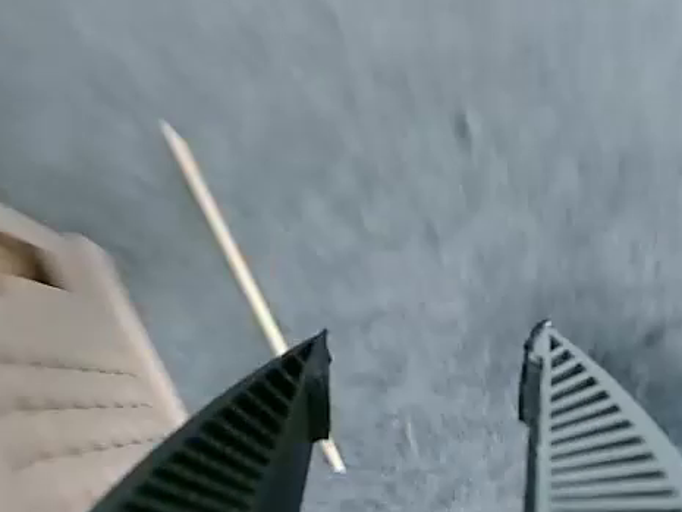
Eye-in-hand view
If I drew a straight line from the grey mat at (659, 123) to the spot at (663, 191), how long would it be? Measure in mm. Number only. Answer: 33
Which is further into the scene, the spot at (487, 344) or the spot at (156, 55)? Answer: spot at (156, 55)
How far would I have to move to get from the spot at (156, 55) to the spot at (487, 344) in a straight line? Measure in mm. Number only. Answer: 217
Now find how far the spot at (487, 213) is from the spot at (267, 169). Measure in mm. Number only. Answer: 106
